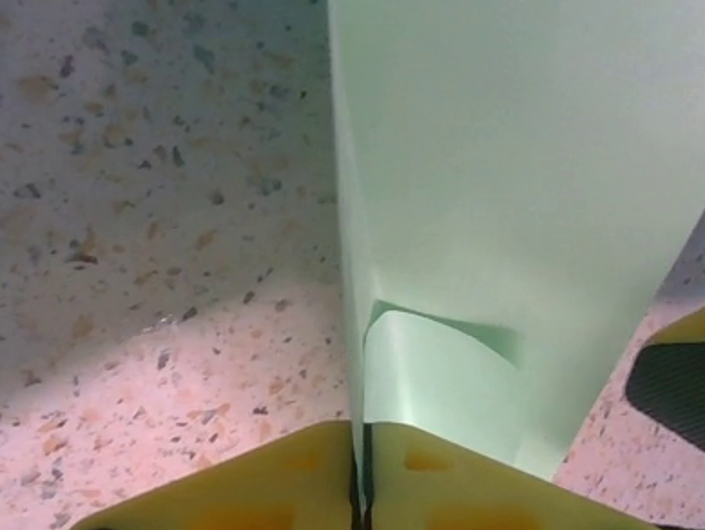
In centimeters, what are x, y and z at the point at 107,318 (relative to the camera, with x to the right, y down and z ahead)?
(-3.6, 0.8, 10.5)

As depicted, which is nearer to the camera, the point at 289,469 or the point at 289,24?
the point at 289,469

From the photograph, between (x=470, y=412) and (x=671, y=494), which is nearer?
(x=470, y=412)

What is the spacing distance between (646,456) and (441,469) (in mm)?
155

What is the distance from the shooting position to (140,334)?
0.109 meters

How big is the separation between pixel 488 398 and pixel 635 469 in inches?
3.09

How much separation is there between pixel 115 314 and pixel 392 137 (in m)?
0.053

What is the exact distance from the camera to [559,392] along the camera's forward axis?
0.543 feet

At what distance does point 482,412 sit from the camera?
158 millimetres

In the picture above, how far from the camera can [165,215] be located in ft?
0.339

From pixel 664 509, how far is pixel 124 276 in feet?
0.638

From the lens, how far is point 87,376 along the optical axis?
0.351 feet

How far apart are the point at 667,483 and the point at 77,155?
0.667 feet

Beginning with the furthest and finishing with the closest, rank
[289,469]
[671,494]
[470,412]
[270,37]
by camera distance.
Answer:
[671,494]
[470,412]
[270,37]
[289,469]

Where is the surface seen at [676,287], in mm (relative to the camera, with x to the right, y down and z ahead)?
(85, 6, 185)

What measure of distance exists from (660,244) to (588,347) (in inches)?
1.20

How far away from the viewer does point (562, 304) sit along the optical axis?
15.8 centimetres

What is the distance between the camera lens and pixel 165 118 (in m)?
0.098

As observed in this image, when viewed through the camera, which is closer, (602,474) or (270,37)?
(270,37)

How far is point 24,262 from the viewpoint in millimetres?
95

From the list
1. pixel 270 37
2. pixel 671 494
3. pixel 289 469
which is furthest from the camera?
pixel 671 494

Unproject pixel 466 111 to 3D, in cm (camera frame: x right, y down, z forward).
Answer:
(2.0, -2.7, 12.4)

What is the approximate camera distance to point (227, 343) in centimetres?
11.8
